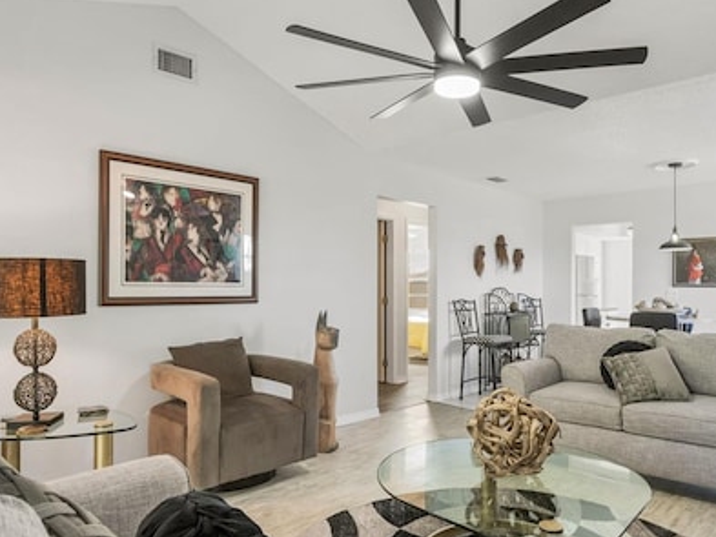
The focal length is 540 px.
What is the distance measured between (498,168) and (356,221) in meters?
1.85

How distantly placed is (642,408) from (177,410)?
2.73m

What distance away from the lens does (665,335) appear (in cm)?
354

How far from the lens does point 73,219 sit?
10.5ft

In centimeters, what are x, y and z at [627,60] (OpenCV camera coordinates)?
(105, -80, 203)

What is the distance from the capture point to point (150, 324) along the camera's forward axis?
350cm

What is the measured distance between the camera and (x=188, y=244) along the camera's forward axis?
367cm

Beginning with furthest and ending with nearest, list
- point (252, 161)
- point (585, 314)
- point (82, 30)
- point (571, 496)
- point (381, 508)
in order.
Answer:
point (585, 314)
point (252, 161)
point (82, 30)
point (381, 508)
point (571, 496)

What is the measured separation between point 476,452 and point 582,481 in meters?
0.46

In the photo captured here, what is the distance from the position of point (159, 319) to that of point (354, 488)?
1.64 metres

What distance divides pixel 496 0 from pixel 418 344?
6282 mm

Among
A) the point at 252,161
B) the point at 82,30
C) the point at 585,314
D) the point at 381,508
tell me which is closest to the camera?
the point at 381,508

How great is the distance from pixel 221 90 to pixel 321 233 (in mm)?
1308

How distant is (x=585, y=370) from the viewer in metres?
3.76

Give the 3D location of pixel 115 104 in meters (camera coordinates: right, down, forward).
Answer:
(-1.45, -0.98, 3.37)

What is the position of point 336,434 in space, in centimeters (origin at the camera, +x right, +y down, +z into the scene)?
(-16, 129, 413)

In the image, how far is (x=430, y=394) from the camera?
568 cm

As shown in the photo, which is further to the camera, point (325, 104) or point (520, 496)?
point (325, 104)

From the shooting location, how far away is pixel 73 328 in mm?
3188

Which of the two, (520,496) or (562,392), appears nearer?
(520,496)

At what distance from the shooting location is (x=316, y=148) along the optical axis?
444cm

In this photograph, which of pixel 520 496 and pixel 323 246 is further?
pixel 323 246

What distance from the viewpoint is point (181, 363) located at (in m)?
3.36
